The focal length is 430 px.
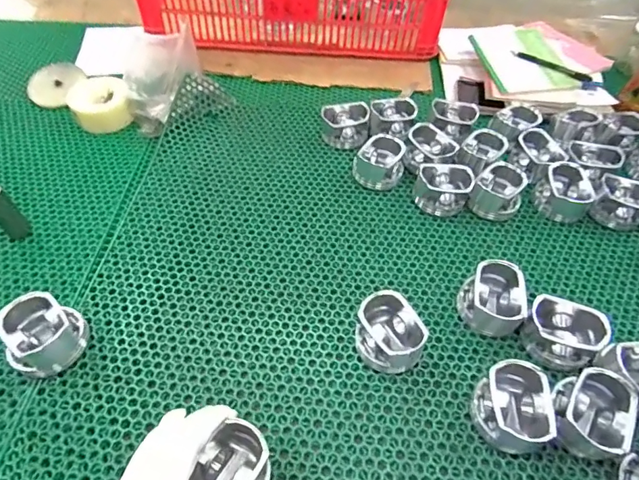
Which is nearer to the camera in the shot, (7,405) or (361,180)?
(7,405)

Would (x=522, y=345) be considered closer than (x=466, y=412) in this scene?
No

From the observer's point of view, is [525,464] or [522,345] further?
[522,345]

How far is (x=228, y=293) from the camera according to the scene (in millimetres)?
520

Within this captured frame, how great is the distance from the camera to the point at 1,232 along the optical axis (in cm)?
57.0

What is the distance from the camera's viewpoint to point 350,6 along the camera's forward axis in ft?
2.563

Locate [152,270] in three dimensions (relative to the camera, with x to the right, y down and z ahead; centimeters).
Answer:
(-20.9, 3.8, 53.4)

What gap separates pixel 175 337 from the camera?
0.482 meters

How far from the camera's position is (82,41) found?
2.857 ft

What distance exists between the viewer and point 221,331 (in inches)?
19.27

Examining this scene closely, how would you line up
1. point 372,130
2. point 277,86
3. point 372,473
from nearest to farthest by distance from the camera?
point 372,473 → point 372,130 → point 277,86

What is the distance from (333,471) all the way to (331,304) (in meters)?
0.179

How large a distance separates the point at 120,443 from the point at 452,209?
48.5cm

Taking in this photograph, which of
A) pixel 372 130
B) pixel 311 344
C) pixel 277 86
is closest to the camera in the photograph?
pixel 311 344

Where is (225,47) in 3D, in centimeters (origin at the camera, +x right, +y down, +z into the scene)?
(-18.7, -38.2, 84.9)

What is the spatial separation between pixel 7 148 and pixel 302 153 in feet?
1.542

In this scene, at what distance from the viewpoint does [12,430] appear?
0.411 m

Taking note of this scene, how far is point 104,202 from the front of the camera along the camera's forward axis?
0.607m

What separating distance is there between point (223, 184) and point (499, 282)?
1.321 feet

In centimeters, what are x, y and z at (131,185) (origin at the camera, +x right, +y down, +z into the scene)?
(-27.7, -8.0, 62.9)

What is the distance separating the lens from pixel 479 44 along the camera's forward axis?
2.686 ft

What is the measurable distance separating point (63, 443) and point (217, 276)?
0.229 m

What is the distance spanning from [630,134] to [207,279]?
0.688 m
